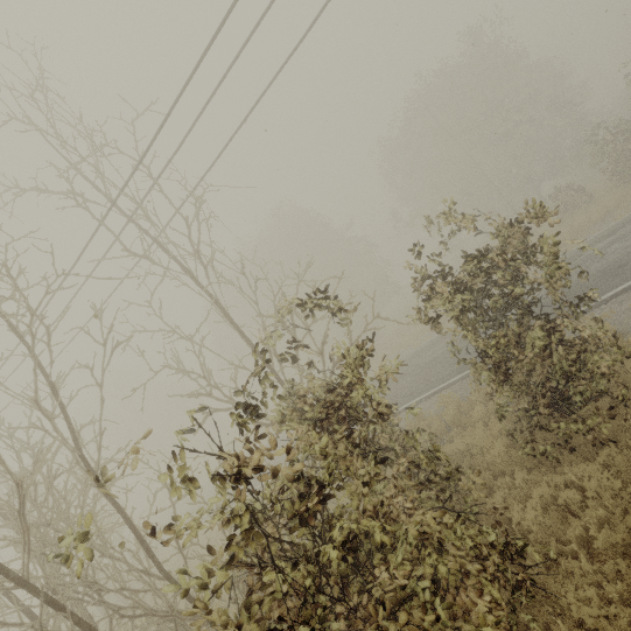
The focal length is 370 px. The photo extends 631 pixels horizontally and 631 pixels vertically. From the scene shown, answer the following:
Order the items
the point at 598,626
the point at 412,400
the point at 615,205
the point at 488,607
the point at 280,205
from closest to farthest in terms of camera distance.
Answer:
the point at 488,607
the point at 598,626
the point at 412,400
the point at 615,205
the point at 280,205

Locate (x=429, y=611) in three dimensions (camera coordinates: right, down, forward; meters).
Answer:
(1.06, 2.74, 3.58)

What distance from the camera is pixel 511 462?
8.60 metres

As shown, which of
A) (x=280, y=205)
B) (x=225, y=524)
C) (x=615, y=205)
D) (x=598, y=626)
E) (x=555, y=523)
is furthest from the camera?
(x=280, y=205)

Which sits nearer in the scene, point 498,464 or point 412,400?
point 498,464

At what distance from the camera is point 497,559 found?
15.7 feet

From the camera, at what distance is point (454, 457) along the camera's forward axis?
9.95 metres

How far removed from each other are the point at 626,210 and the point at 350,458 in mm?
20385

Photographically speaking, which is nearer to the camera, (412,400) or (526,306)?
(526,306)

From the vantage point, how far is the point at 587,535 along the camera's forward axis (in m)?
6.07

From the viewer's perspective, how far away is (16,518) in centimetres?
530

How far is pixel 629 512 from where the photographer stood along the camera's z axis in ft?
19.7

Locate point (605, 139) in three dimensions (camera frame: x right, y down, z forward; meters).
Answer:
(16.39, -9.97, 20.28)

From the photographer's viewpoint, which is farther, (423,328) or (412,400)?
(423,328)

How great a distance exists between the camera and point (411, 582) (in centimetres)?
390

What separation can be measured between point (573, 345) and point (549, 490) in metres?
2.75

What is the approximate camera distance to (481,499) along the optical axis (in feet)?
27.2

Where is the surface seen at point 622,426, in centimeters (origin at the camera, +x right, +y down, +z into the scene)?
(575, 206, 698)

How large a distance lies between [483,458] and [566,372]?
13.0ft

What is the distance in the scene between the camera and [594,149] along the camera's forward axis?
20.7m
